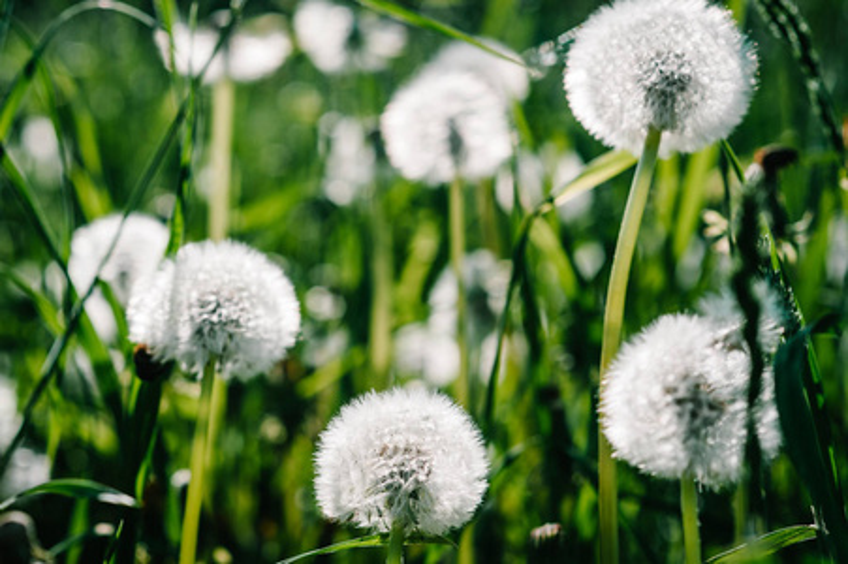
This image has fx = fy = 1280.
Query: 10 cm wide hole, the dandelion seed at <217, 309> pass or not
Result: yes
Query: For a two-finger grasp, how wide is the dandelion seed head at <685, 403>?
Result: 4.2 cm
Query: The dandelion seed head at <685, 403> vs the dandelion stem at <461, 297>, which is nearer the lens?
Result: the dandelion seed head
